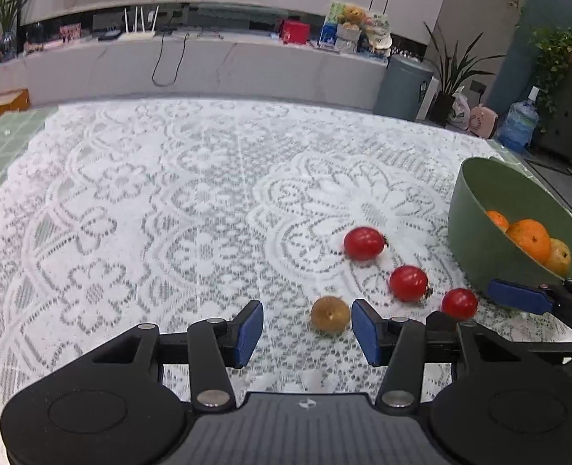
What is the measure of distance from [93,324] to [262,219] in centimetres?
17.6

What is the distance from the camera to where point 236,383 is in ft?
0.596

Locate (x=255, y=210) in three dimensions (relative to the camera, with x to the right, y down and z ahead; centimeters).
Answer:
(-2.9, -2.1, 30.1)

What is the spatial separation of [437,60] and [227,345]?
230.5 cm

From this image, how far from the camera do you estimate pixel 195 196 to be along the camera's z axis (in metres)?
0.302

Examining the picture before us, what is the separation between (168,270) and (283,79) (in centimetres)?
158.1

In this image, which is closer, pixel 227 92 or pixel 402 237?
pixel 402 237

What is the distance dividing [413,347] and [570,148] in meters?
3.669

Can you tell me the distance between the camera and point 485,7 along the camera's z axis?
1466 millimetres

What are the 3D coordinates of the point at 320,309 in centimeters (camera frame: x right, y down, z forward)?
(2.4, 5.3, 21.0)

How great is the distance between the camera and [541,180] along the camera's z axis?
172.7cm

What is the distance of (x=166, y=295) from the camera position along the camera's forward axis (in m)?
0.219

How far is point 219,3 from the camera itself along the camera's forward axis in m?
1.414

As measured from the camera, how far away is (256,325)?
12.6cm

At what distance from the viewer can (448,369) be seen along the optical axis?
20.5 cm

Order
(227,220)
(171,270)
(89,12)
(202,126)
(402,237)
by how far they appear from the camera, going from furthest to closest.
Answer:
(89,12) → (202,126) → (402,237) → (227,220) → (171,270)

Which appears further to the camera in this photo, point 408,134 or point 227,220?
point 408,134

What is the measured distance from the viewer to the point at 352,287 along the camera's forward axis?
25.3cm

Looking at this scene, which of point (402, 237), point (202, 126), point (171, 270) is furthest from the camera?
point (202, 126)

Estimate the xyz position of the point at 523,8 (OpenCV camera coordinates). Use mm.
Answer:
(1796, -1755, 1407)

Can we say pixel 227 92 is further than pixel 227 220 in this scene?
Yes

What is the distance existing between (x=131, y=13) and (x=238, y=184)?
1699 millimetres

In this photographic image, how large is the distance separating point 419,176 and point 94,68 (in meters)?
1.679
